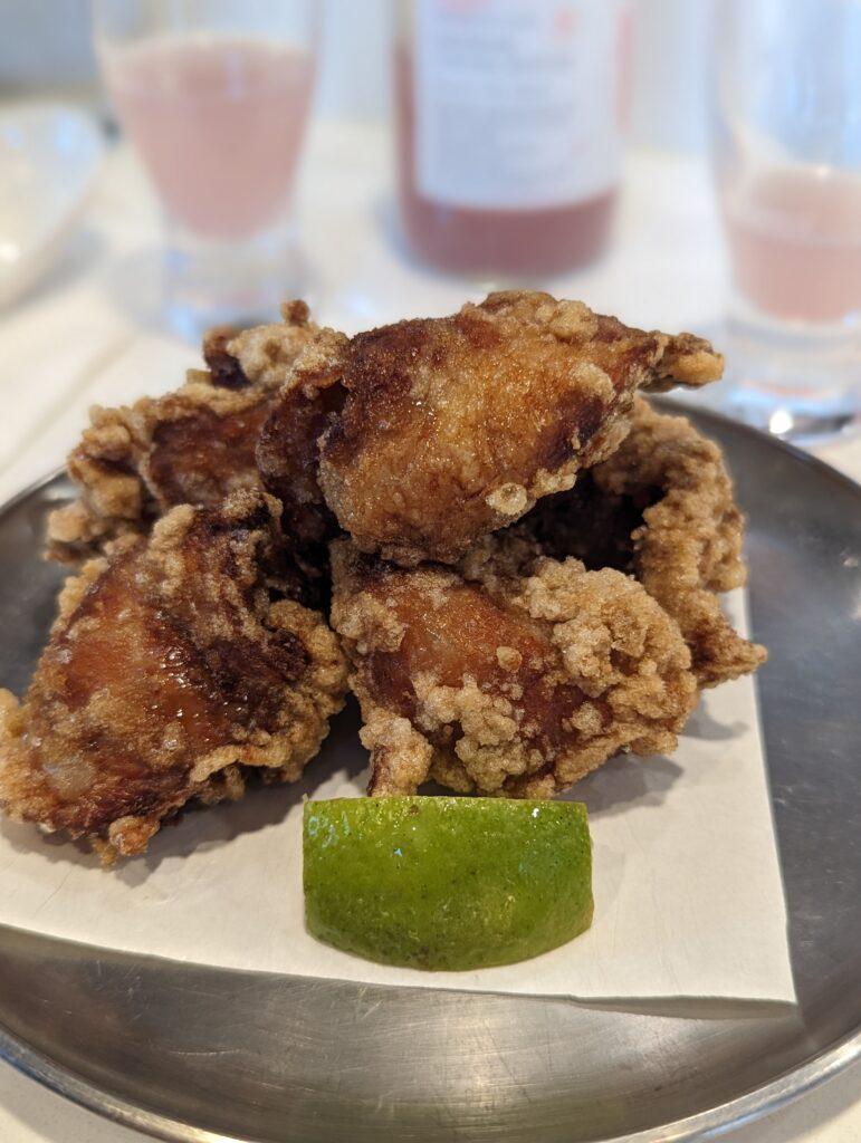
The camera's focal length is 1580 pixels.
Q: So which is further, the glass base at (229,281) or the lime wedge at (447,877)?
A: The glass base is more distant.
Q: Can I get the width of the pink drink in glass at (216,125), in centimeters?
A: Approximately 6.1 cm.
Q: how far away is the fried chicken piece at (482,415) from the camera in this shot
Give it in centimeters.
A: Somewhere near 26.9 cm.
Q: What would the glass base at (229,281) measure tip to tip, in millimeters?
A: My estimate is 43 mm.
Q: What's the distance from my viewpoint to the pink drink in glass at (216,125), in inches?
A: The depth is 17.3 in.
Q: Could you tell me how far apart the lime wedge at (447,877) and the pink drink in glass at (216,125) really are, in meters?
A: Around 0.260 m, point to point.
